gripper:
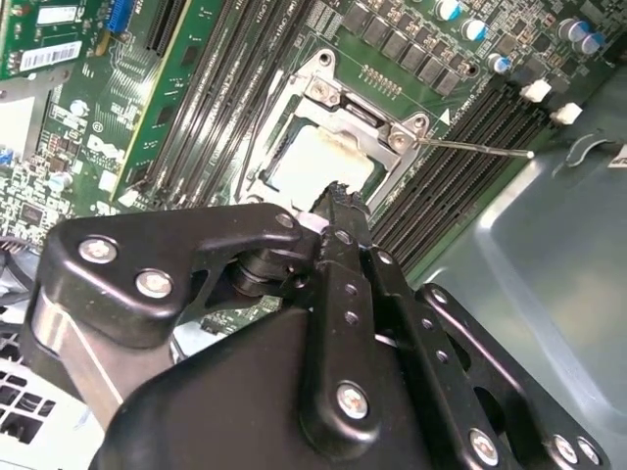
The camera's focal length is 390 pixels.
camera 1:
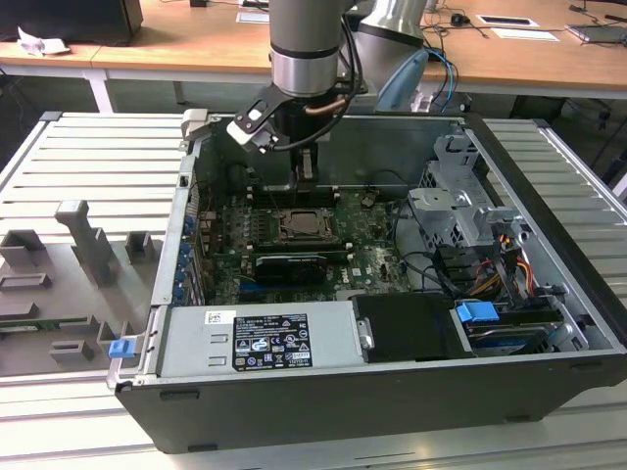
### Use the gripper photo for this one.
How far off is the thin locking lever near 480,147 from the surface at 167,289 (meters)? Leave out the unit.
0.176

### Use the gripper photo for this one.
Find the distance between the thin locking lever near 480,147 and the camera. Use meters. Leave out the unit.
0.195

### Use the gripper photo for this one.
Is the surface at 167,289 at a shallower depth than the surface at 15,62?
yes

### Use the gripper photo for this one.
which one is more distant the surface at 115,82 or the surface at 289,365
surface at 115,82

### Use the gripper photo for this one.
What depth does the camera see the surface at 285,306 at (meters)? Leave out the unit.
0.109

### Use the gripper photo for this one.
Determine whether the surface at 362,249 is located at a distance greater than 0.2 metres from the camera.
no

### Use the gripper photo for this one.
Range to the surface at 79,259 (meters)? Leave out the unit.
0.066

